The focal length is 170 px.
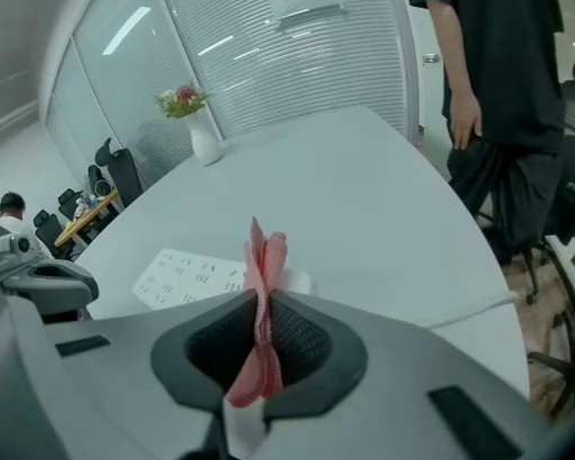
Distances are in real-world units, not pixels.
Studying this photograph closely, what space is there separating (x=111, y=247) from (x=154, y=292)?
14.42 inches

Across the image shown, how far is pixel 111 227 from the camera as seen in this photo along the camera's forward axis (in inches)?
17.57

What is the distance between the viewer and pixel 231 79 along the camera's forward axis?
680 millimetres

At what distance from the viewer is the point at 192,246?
255mm

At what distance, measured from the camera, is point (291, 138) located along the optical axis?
1.753 feet

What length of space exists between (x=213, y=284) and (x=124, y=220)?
0.579 m

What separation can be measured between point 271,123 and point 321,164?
2.285ft

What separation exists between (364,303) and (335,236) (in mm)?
85

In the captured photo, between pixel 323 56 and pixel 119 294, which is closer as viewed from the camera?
pixel 119 294

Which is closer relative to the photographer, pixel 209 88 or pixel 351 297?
pixel 351 297

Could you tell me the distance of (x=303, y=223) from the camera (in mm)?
234

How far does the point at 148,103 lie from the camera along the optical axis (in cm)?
78.9

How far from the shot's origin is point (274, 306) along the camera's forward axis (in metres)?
0.102

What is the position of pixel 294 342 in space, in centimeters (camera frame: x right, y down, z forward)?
(0.5, 6.1, 8.5)

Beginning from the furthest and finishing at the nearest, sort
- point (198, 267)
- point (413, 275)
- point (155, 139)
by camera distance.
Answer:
point (155, 139) → point (198, 267) → point (413, 275)

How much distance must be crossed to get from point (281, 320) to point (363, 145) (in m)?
0.412

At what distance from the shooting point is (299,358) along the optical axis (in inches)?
3.15

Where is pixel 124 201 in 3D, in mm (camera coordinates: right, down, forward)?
(-1371, -205, 1042)

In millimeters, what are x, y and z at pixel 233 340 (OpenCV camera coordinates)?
(-27, 60, 82)

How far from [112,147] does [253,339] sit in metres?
2.156

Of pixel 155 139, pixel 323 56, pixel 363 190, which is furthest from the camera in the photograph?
pixel 155 139

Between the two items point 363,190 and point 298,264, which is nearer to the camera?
point 298,264

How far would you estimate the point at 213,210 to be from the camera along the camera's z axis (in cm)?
32.1
